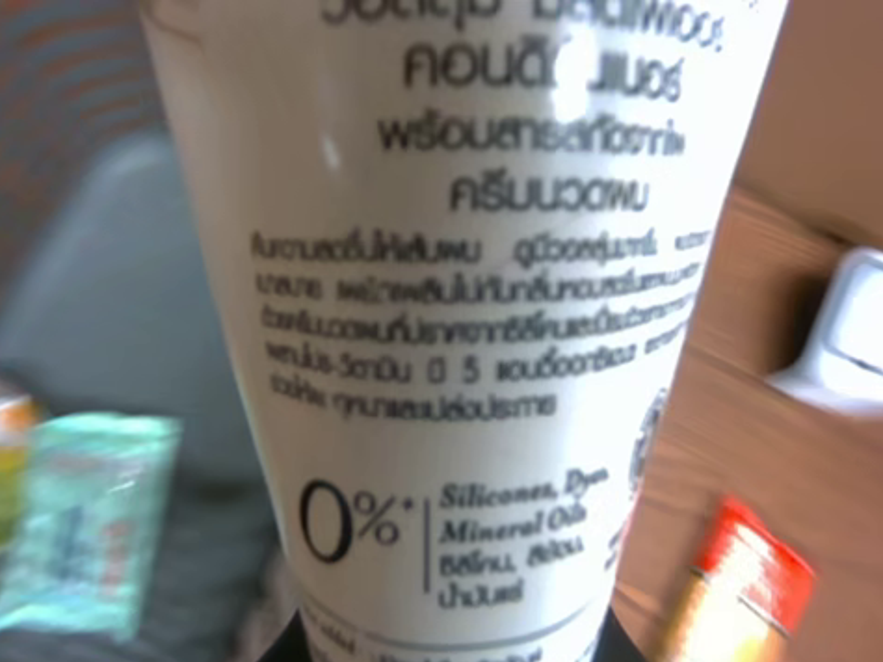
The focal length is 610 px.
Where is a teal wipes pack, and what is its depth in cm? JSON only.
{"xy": [99, 463], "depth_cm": 37.5}
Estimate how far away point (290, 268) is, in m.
0.047
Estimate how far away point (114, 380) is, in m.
0.404
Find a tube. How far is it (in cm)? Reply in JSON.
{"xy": [460, 157], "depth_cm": 4.1}
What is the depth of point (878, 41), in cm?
39.7
